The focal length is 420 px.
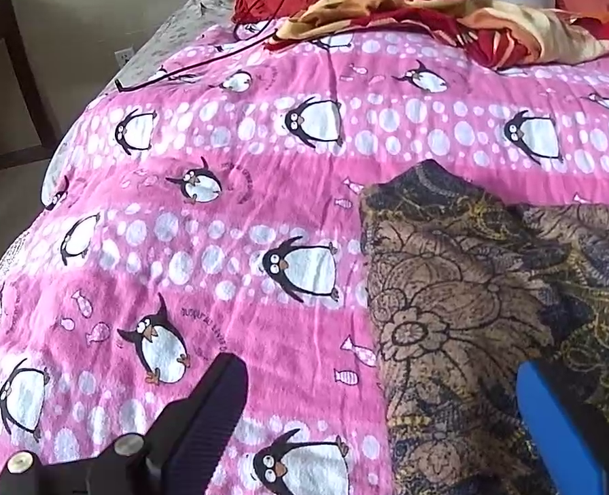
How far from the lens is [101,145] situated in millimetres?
397

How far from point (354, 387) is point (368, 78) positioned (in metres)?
0.278

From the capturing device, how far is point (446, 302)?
0.630ft

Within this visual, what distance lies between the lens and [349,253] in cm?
28.6

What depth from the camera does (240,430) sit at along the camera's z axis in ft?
0.702

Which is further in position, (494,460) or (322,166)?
(322,166)

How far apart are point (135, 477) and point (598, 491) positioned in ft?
0.292

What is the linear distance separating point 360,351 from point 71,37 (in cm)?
163.3

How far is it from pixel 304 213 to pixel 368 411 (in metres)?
0.153

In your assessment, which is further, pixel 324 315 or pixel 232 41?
pixel 232 41

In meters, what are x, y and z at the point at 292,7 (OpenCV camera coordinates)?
(-0.039, -0.440, 0.680)

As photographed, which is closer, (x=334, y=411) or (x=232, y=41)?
(x=334, y=411)

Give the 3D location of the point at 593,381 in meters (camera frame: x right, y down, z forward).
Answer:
(0.142, 0.069, 0.164)

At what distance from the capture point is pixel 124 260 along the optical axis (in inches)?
11.16

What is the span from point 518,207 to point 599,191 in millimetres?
97

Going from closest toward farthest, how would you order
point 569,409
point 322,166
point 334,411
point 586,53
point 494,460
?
1. point 569,409
2. point 494,460
3. point 334,411
4. point 322,166
5. point 586,53

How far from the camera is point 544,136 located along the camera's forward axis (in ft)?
0.995

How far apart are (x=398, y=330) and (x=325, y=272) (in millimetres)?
93

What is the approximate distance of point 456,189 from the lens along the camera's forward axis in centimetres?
25.8

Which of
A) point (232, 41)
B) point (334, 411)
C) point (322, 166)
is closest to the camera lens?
point (334, 411)

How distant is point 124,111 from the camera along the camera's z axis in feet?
1.298

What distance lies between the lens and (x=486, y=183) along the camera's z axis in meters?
0.303

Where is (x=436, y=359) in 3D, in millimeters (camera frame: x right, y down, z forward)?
(58, 50, 174)
